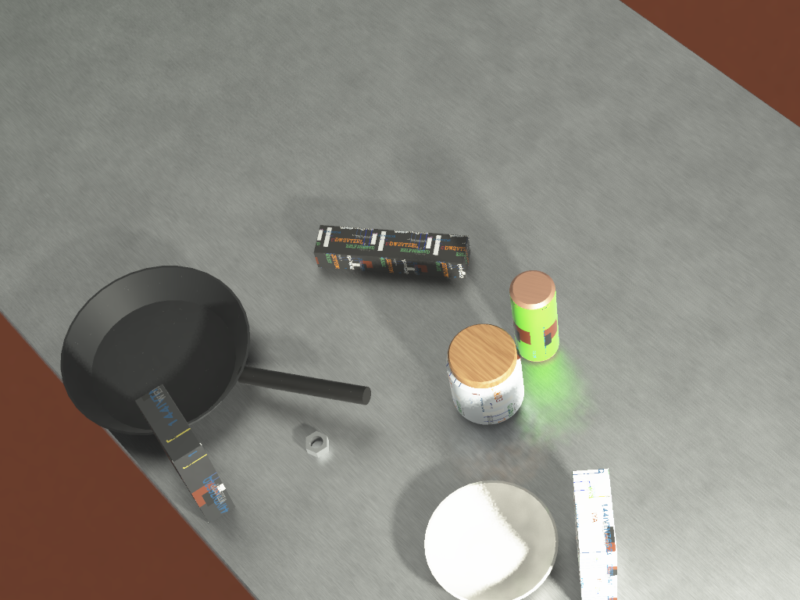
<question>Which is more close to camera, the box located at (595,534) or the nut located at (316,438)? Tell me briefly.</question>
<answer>The nearer one is the box.</answer>
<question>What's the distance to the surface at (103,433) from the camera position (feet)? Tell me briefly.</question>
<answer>Approximately 9.0 feet.</answer>
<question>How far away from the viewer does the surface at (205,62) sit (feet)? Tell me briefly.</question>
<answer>About 7.1 feet.</answer>
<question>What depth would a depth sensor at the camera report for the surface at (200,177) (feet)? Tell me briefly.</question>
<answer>6.7 feet from the camera.</answer>
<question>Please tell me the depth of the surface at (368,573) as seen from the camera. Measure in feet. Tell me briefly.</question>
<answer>I'd estimate 5.7 feet.</answer>
